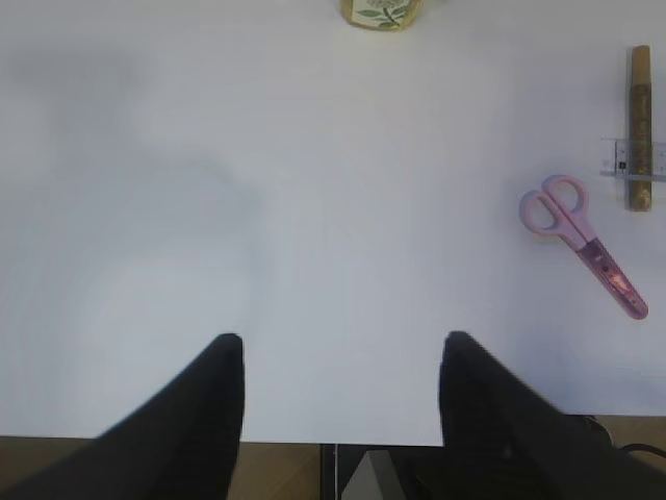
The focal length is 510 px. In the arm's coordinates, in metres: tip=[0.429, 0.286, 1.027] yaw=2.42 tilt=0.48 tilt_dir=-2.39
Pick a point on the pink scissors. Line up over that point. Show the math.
Pink scissors: pixel (569, 226)
Spot straight below the gripper: (319, 315)
Gap right in the picture ≈ 0.190 m
Gap up in the picture ≈ 0.069 m
Picture right, in the arm's axes = (cos(yaw), sin(yaw)) = (cos(2.42), sin(2.42)) = (-0.751, 0.661)
Picture up, in the arm's axes = (-sin(yaw), cos(yaw)) = (-0.661, -0.751)
Move = gap right × picture right + gap up × picture up = 0.190 × (-0.751, 0.661) + 0.069 × (-0.661, -0.751) = (-0.188, 0.074) m
New position = tip + move = (0.429, 0.286) + (-0.188, 0.074) = (0.241, 0.360) m
Length of the move = √((-0.188)² + 0.074²) = 0.202 m
Lined up before the move (within 0.02 m)? 0.202 ≥ 0.02, so no
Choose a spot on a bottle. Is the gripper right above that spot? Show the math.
Bottle: pixel (376, 15)
Spot straight below the gripper: (319, 315)
Gap right in the picture ≈ 0.039 m
Gap up in the picture ≈ 0.221 m
Picture right, in the arm's axes = (cos(yaw), sin(yaw)) = (cos(2.42), sin(2.42)) = (-0.751, 0.661)
Picture up, in the arm's axes = (-sin(yaw), cos(yaw)) = (-0.661, -0.751)
Move = gap right × picture right + gap up × picture up = 0.039 × (-0.751, 0.661) + 0.221 × (-0.661, -0.751) = (-0.175, -0.140) m
New position = tip + move = (0.429, 0.286) + (-0.175, -0.140) = (0.254, 0.146) m
Length of the move = √((-0.175)² + (-0.140)²) = 0.224 m
Lined up (within 0.02 m)? 0.224 ≥ 0.02, so no
